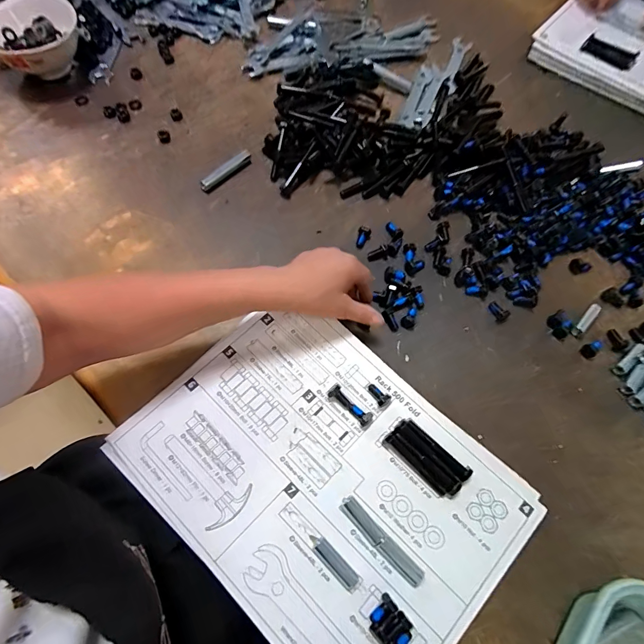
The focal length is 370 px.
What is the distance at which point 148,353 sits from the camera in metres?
0.420

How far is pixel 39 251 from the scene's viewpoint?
47.4cm

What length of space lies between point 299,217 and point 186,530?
0.419 meters

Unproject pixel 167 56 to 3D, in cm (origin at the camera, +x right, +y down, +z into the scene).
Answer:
(-26.8, -44.5, 66.7)

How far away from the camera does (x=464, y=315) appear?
19.77 inches

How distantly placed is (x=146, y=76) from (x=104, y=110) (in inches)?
4.46

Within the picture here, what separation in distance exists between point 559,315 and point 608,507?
0.761 feet

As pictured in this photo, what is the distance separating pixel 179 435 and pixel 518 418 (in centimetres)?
39.0

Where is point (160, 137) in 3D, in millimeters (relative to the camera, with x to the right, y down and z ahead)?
(-247, -273, 575)

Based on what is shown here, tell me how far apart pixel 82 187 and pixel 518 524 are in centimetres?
68.1

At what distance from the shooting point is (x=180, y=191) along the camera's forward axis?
0.542 meters

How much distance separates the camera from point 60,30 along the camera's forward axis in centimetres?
61.3

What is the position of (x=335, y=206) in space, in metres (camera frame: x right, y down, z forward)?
(0.015, -0.163, 0.561)

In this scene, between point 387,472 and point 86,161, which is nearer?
point 387,472

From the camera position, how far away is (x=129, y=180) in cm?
53.5

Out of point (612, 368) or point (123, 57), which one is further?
point (123, 57)

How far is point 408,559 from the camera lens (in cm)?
34.2

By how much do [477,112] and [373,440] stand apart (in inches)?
23.21

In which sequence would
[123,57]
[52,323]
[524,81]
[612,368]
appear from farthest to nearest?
[524,81], [123,57], [612,368], [52,323]

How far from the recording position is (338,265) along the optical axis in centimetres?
39.4

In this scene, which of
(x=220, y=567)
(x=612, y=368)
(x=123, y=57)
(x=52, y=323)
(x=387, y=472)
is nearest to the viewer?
(x=52, y=323)

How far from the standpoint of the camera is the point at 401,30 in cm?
76.6
